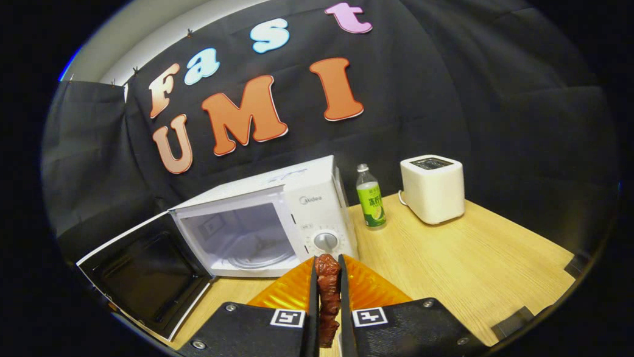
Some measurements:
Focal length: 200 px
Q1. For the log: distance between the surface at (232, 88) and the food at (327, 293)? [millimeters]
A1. About 825 mm, straight-line.

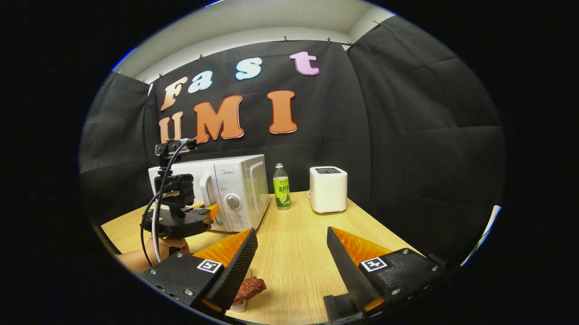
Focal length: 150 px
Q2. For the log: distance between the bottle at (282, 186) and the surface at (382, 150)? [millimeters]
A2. About 593 mm, straight-line.

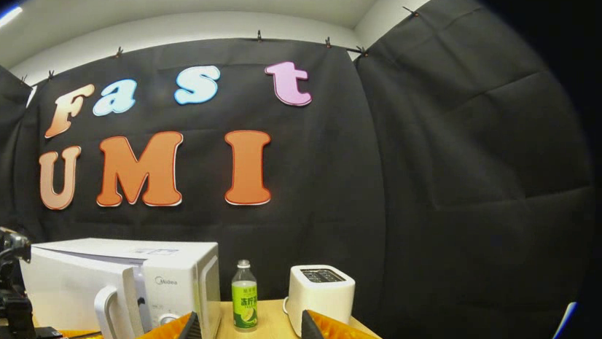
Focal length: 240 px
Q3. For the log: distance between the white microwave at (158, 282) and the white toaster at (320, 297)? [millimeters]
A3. About 297 mm, straight-line.

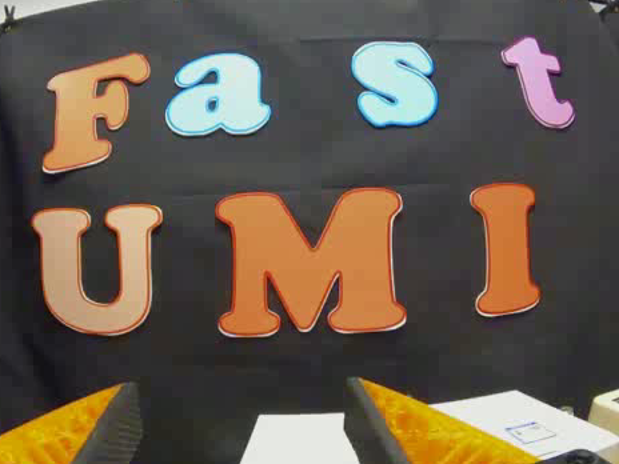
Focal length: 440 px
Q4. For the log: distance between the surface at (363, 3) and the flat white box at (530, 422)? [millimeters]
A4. About 1090 mm, straight-line.

